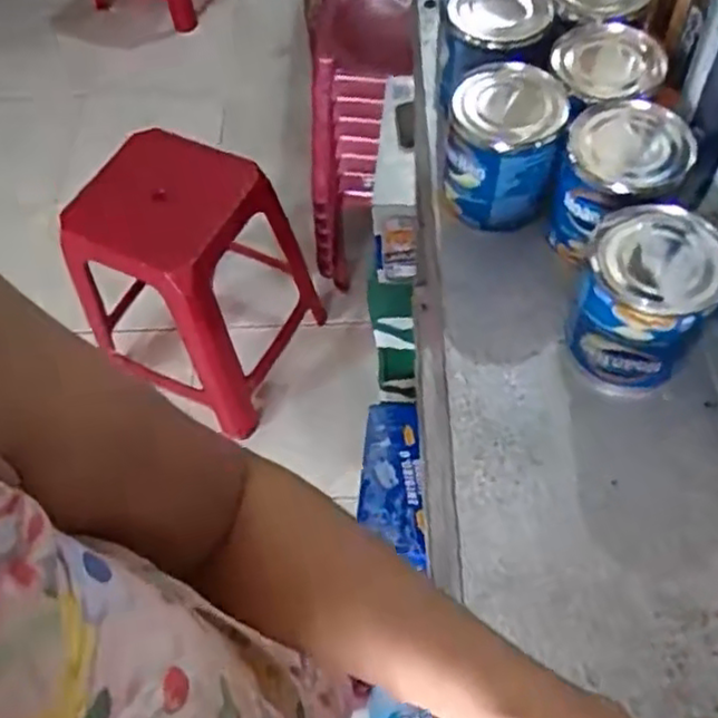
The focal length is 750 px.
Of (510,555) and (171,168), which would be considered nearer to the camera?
(510,555)

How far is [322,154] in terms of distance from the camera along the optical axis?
139.3cm

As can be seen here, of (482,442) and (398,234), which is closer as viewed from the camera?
(482,442)

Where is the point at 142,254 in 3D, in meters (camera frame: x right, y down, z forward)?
(-0.370, -0.178, 1.277)

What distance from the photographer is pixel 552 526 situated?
40.6 cm

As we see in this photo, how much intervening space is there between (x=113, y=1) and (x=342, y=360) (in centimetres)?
130.9

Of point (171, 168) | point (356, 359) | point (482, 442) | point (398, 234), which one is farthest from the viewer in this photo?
point (356, 359)

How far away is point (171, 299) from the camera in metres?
1.247

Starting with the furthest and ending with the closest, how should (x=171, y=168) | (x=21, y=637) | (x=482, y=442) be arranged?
1. (x=171, y=168)
2. (x=482, y=442)
3. (x=21, y=637)

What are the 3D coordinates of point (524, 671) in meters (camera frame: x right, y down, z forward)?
(0.067, 0.127, 0.304)

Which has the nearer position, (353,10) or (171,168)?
(171,168)

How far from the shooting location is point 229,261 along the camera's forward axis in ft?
5.376

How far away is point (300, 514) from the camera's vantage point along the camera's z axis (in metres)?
0.352

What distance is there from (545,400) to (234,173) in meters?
0.886

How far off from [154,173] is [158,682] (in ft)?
3.705

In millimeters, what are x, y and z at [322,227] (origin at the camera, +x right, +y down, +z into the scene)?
(-75, -270, 1547)

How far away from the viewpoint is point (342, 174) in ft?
4.537

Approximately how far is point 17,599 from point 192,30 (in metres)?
2.269

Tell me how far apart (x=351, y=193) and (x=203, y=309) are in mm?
358

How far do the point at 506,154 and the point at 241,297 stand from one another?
124.4 centimetres

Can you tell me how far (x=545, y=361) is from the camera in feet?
1.495

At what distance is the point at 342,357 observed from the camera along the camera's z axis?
1679 millimetres

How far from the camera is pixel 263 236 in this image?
171.5 centimetres
